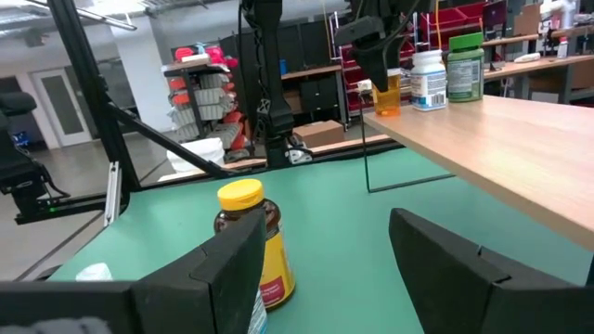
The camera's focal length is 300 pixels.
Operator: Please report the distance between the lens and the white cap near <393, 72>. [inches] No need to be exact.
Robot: ~17 in
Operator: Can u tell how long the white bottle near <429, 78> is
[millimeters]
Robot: ~79 mm
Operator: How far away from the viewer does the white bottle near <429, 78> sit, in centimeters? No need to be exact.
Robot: ~41 cm
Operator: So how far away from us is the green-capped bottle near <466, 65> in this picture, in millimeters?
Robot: ~424 mm
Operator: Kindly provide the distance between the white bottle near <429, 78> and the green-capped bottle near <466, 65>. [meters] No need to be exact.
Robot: ~0.07 m
